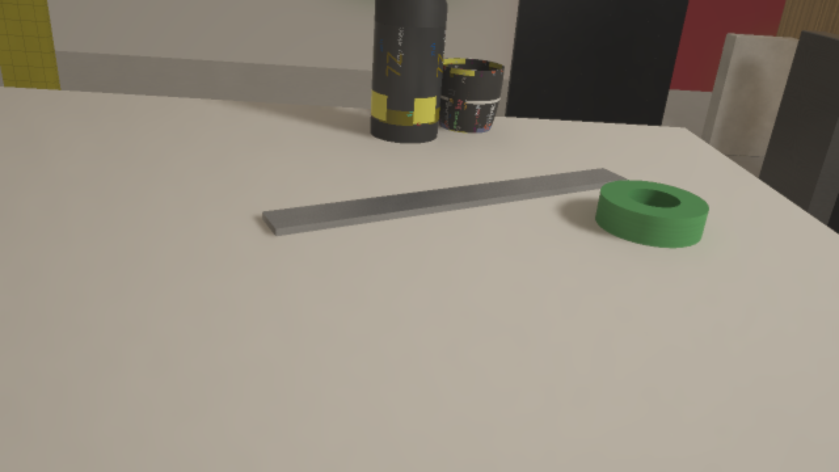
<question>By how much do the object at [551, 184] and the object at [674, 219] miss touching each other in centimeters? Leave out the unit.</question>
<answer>3</answer>
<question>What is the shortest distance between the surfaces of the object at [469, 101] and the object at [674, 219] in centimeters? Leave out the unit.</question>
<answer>18</answer>
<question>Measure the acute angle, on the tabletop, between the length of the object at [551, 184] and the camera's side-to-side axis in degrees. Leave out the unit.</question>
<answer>28</answer>
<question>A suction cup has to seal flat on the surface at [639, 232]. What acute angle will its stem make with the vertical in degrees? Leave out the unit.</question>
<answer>90</answer>
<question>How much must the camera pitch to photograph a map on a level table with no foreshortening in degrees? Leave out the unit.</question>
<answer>66</answer>
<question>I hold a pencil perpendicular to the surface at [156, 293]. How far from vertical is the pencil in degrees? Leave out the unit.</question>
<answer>0</answer>
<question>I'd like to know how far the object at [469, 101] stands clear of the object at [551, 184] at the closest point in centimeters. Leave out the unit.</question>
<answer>12</answer>
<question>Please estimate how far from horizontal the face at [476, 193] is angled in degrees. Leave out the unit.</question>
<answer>1</answer>
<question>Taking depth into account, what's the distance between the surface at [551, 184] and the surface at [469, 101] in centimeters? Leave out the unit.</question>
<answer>14</answer>
